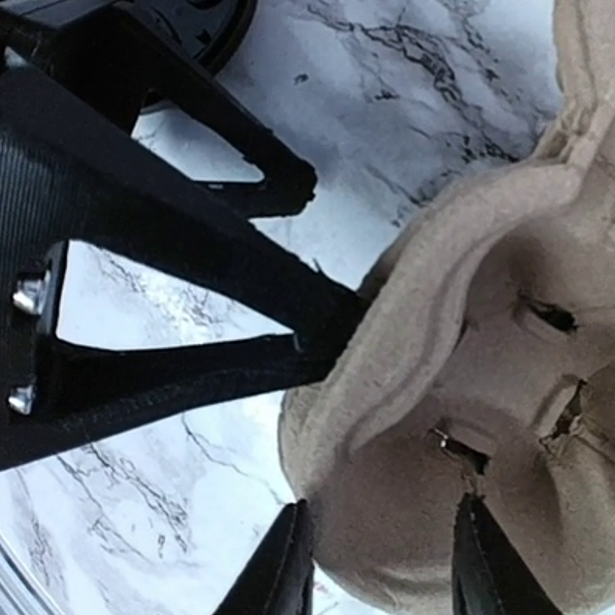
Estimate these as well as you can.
lateral correction for the brown pulp cup carrier	5.1 cm to the right
